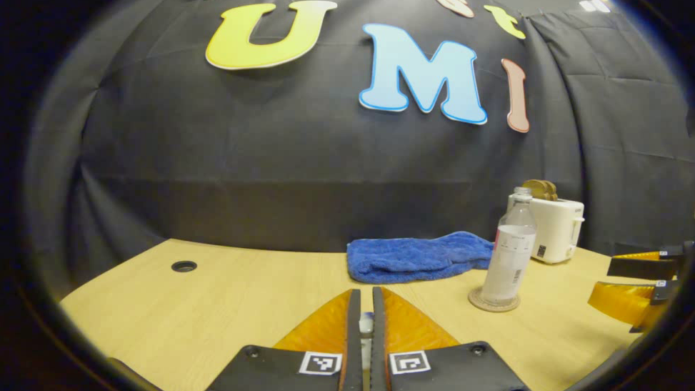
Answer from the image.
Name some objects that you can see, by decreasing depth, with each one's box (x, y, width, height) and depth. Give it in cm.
- pink letter: [501, 59, 28, 74]; 60.4 cm
- blue letter: [359, 24, 128, 100]; 50.9 cm
- blue towel: [347, 232, 147, 52]; 41.4 cm
- clear plastic bottle: [481, 187, 55, 119]; 26.7 cm

